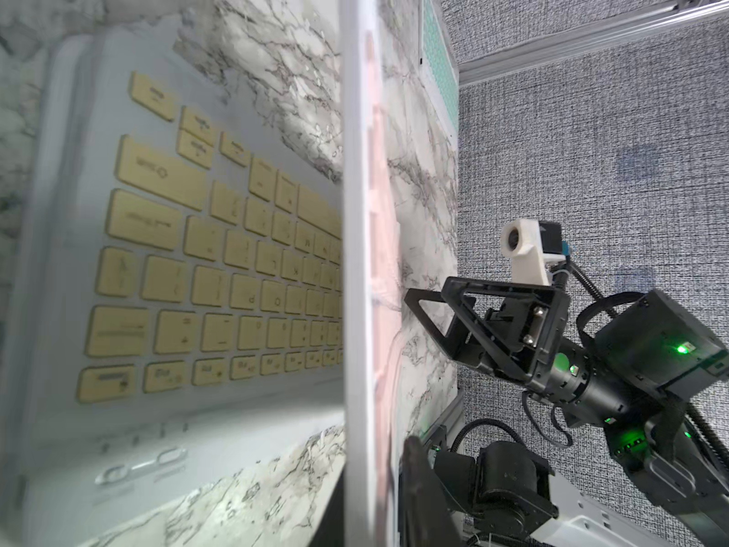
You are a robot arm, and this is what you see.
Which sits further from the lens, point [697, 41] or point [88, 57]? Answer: point [697, 41]
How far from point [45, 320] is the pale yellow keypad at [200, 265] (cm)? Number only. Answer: 5.1
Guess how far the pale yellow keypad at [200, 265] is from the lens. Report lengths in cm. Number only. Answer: 13.8
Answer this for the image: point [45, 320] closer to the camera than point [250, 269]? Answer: yes
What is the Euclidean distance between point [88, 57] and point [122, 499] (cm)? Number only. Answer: 14.1
